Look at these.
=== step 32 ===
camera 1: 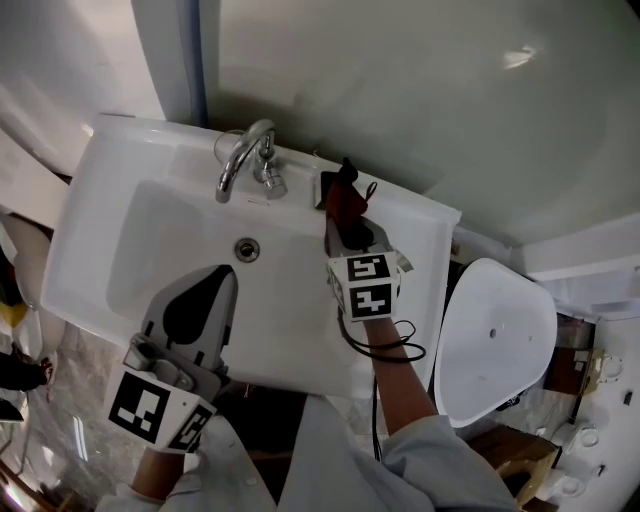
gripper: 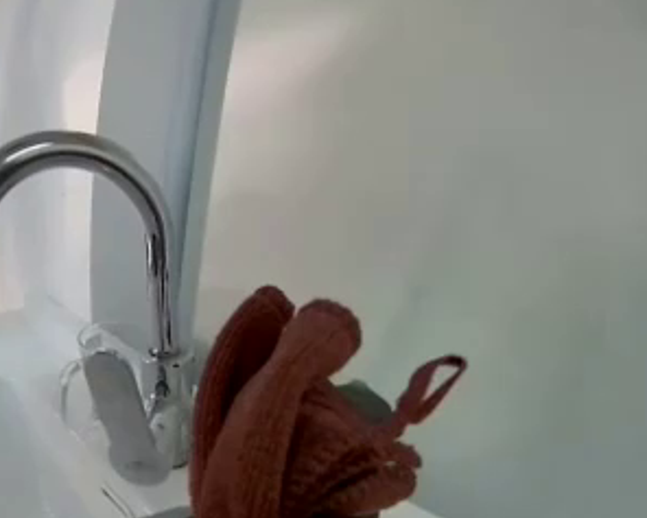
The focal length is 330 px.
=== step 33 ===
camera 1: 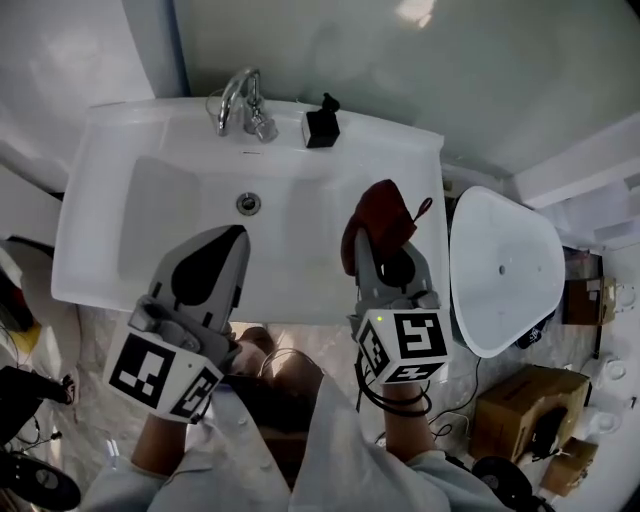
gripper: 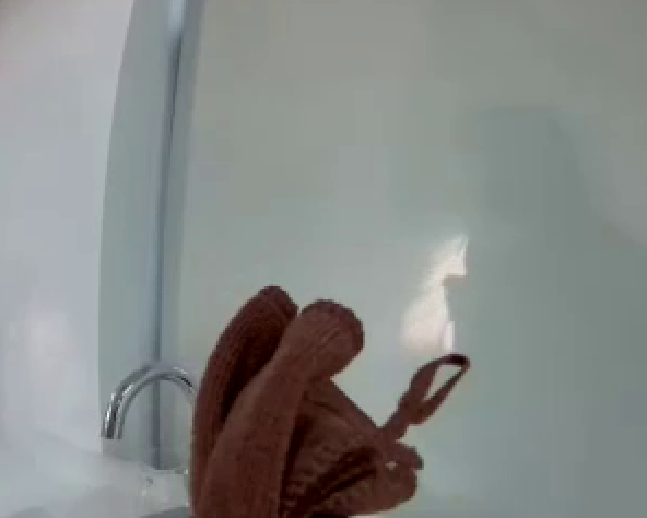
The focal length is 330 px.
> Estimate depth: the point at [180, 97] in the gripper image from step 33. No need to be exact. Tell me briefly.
79 cm or so.
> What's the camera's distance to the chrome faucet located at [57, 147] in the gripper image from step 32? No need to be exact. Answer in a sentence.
That's 15 cm.
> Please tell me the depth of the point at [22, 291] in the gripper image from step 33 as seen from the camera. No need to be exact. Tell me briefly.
Approximately 58 cm.
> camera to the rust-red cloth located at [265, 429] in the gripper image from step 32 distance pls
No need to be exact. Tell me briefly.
Estimated at 7 cm.
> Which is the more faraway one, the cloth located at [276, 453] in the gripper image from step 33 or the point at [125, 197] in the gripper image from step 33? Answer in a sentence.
The point at [125, 197] in the gripper image from step 33 lies farther out.
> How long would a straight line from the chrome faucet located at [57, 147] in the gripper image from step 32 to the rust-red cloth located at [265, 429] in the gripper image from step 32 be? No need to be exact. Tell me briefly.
Close to 19 cm.
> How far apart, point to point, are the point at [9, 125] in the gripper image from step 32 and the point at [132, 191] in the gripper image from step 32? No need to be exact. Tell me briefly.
Somewhere around 83 cm.
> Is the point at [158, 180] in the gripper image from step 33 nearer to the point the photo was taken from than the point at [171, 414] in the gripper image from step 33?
nope
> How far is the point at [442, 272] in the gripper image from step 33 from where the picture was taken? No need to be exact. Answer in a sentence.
It's about 59 cm away.
